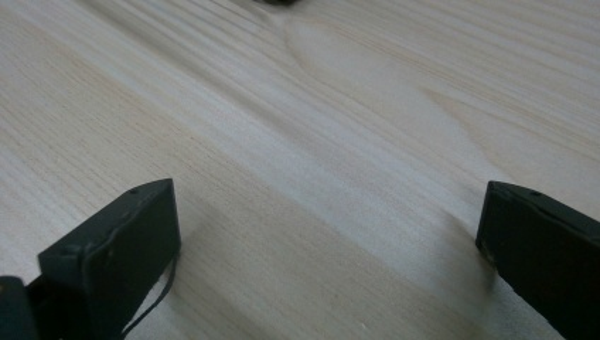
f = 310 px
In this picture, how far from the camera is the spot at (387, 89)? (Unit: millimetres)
roughly 128 millimetres
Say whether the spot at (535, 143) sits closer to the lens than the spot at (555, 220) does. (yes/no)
no
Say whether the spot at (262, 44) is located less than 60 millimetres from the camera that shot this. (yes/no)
no
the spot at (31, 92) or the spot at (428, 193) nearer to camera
the spot at (428, 193)
